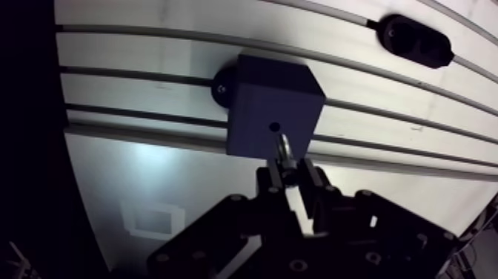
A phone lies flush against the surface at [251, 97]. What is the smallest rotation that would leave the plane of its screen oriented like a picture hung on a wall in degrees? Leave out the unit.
90
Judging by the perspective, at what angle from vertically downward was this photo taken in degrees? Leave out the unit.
33
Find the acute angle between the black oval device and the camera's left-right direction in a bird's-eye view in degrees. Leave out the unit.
12
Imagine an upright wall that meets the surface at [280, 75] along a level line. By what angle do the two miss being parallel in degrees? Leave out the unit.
4
